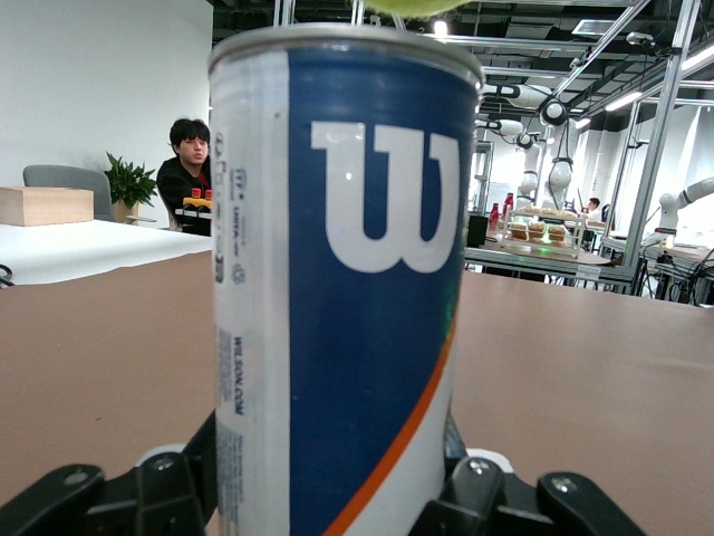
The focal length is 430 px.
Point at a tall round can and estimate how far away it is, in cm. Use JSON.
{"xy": [343, 123], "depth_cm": 7.4}
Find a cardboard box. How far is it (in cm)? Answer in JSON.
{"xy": [26, 207], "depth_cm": 108.7}
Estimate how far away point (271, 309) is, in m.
0.08
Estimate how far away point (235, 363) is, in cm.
8.7
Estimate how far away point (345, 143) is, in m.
0.07
